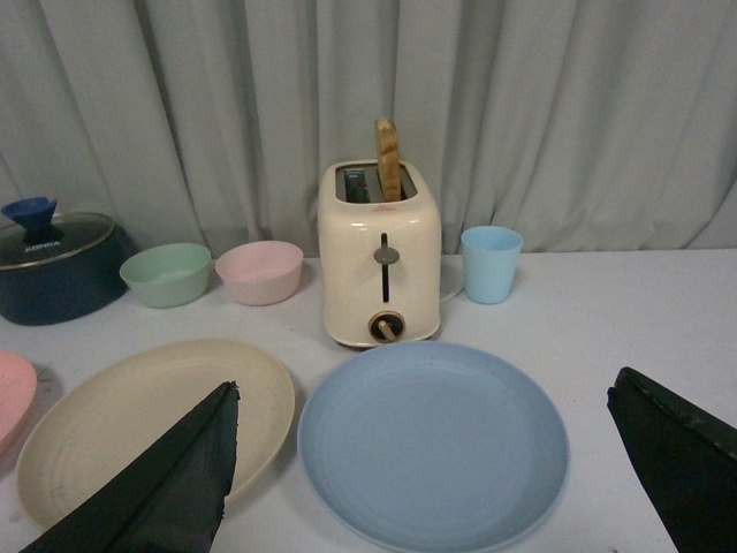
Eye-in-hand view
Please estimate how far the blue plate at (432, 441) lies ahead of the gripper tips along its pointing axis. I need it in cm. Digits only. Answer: 20.5
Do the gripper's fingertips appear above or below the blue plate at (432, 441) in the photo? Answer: above
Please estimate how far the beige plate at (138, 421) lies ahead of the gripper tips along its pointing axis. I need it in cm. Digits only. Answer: 23.3
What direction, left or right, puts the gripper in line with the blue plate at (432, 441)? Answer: right
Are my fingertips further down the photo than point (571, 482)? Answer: no
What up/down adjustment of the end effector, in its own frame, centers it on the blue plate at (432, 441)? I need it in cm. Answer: down 25.6
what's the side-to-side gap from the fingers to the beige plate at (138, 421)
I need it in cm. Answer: left 22.8
